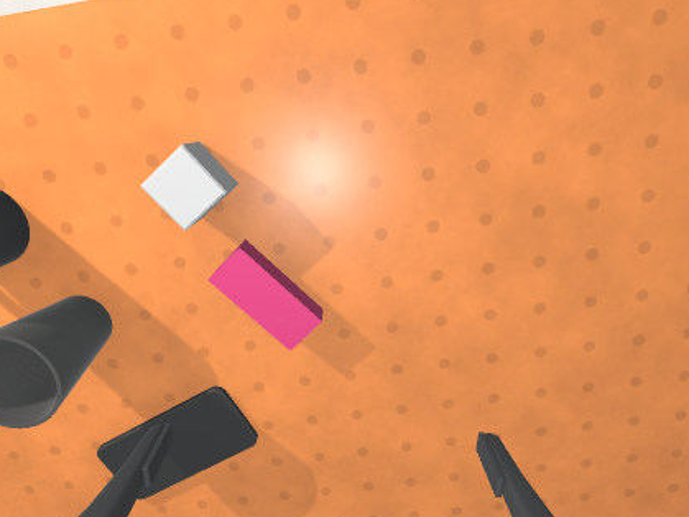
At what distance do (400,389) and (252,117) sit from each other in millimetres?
265

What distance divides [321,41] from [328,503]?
0.42 m

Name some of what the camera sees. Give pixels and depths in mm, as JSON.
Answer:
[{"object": "phone", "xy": [196, 438], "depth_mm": 416}, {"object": "cube", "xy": [189, 183], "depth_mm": 312}, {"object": "cup", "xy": [20, 374], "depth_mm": 341}, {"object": "block", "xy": [267, 295], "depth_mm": 357}]

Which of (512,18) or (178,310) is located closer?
(512,18)

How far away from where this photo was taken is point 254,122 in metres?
0.34

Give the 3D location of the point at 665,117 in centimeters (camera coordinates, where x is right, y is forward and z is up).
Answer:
(23.8, 34.6, 10.5)

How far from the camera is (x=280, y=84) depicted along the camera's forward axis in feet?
1.10

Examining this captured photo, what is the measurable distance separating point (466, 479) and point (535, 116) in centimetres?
33.8

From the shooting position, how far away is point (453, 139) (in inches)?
13.69

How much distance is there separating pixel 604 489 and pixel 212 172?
47.0 cm

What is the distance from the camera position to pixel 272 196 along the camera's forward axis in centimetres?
35.9

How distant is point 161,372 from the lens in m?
0.41

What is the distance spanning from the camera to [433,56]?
331mm

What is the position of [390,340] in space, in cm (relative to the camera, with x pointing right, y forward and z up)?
(4.0, 39.7, -7.1)

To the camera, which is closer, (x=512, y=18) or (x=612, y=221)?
(x=512, y=18)

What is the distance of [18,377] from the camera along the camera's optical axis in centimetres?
33.9

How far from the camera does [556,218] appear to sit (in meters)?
0.37
